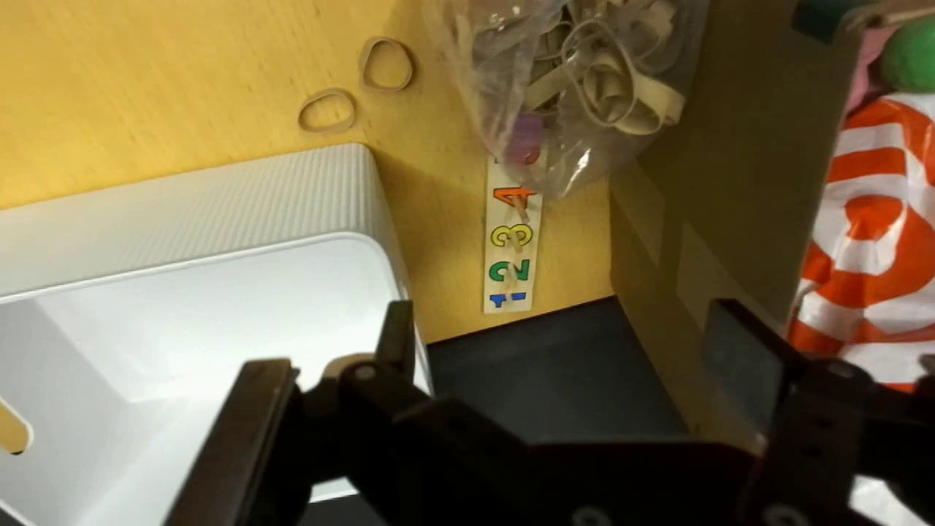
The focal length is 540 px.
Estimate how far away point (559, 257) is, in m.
0.562
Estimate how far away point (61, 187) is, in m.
0.459
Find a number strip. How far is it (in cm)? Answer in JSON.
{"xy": [510, 248], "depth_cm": 54.1}
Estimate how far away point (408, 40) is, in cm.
41.7
